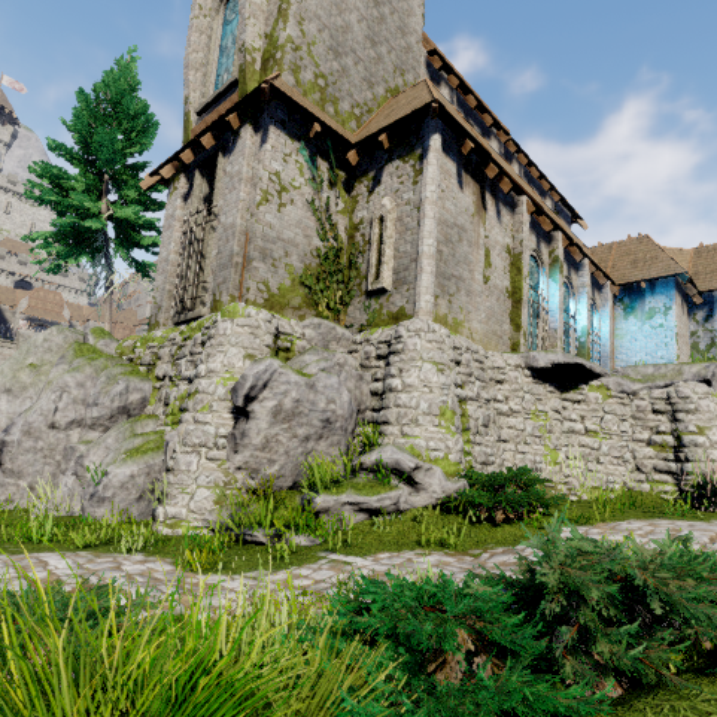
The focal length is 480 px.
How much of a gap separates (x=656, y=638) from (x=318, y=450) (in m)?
7.41

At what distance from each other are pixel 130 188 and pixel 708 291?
2662 cm

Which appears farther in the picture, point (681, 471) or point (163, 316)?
point (163, 316)

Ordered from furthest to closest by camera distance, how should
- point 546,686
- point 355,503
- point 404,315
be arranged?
point 404,315
point 355,503
point 546,686

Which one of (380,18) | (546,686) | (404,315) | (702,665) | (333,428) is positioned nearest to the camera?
(546,686)

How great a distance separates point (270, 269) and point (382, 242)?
10.3 feet

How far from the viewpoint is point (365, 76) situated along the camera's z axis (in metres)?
16.2

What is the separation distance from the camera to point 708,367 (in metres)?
13.0

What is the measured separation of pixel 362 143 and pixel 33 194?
13382mm

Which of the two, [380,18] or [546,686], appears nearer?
[546,686]

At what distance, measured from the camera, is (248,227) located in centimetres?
1286

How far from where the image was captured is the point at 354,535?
7935mm

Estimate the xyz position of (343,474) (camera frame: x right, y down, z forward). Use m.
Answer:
(-0.27, 2.32, 9.34)

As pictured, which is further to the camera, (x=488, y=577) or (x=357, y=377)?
(x=357, y=377)

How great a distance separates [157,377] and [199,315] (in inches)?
81.4

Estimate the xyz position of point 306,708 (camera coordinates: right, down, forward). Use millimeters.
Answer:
(-338, 2314, 3041)

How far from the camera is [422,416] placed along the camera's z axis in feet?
33.4

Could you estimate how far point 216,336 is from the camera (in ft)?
36.4

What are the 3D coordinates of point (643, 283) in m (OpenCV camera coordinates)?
(13.49, -3.48, 21.74)

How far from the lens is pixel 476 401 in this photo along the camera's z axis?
485 inches

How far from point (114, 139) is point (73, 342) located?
7921 mm

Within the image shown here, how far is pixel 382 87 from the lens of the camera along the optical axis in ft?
54.9

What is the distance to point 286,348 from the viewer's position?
39.3ft
